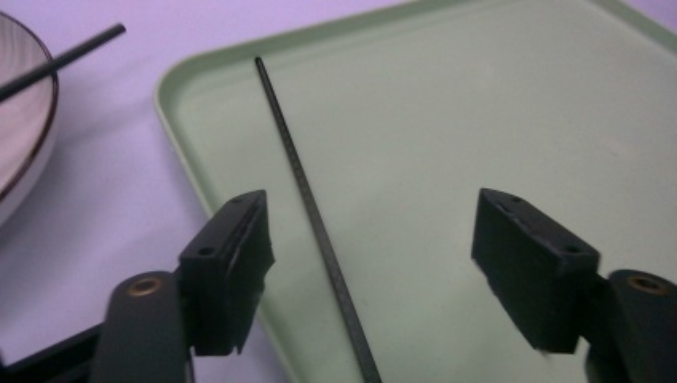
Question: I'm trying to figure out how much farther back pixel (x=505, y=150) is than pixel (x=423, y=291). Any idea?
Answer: 2.0 inches

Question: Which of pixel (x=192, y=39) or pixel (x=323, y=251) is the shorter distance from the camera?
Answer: pixel (x=323, y=251)

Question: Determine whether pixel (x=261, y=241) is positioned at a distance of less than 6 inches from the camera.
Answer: yes

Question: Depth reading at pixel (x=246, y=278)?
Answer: 3.0 inches

